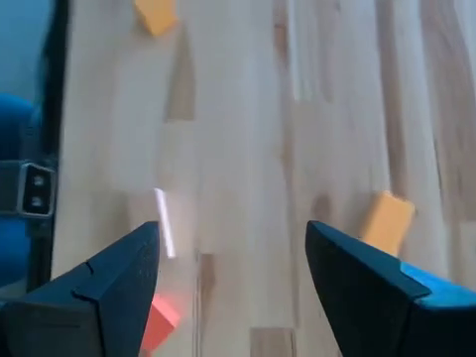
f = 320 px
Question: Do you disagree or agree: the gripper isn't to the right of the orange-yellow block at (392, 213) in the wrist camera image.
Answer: agree

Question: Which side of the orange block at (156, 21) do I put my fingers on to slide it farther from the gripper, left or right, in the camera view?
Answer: right

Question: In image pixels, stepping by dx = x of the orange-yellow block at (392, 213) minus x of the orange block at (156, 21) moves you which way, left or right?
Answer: right

